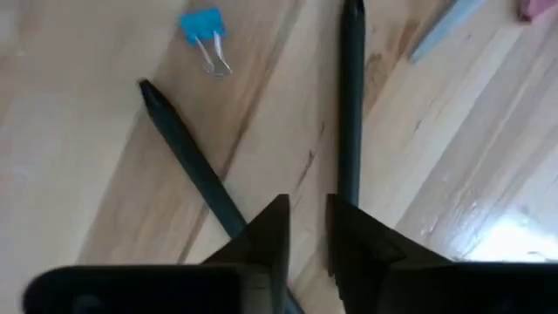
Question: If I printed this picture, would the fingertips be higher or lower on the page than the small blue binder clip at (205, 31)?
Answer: lower

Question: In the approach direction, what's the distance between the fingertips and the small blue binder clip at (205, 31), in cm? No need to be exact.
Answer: 2 cm

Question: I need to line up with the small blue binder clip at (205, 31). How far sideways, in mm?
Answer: 41 mm left

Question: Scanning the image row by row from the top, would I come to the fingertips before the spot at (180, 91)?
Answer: no

